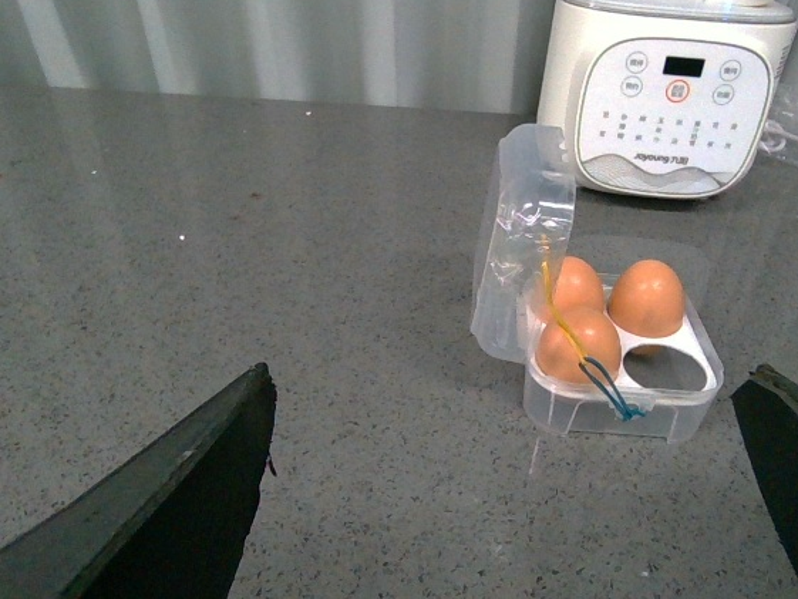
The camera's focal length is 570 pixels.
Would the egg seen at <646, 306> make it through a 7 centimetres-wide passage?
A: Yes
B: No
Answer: A
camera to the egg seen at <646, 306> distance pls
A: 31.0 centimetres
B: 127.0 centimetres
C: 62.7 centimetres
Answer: A
